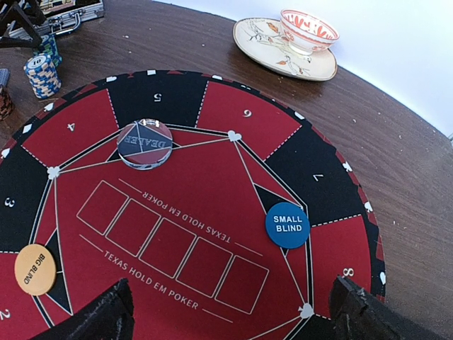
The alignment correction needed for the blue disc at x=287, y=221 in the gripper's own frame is 55 mm to the right and 54 mm down.
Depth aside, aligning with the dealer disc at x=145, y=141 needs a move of 92 mm to the left and 15 mm up.
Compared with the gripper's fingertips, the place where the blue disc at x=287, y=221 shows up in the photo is higher.
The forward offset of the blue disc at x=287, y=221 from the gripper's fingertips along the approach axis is 128 mm.
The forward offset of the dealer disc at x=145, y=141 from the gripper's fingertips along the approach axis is 171 mm.
